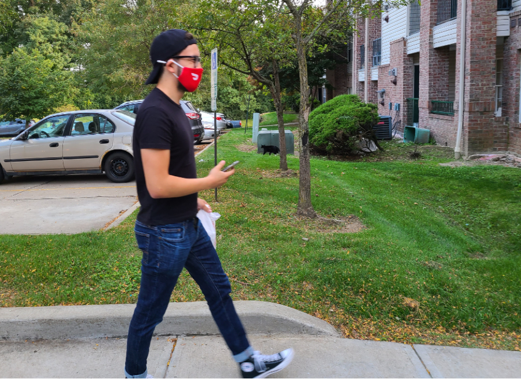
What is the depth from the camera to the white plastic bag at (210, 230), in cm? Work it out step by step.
Opposite edges: (197, 213), (215, 247)
True span across the line of sight: about 24.1 cm
Span in pixels = sqrt((215 - 197)^2 + (247 - 213)^2) = 38 px
Focal length: about 500 px
Distance from the camera = focal length * true span / span in pixels = 500 * 24.1 / 38 = 317.1 cm
